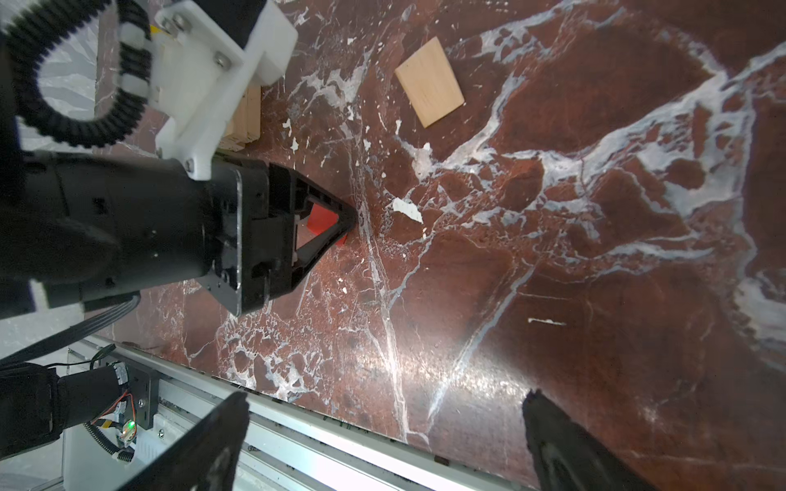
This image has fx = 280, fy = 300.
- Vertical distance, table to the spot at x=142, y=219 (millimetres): 130
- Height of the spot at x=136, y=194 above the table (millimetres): 132
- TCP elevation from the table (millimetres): 94
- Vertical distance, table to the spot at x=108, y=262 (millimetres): 139
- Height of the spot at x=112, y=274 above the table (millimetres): 137
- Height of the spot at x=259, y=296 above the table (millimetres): 88
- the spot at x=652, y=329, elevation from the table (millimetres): 0
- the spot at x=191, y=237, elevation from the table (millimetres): 112
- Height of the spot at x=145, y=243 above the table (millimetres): 128
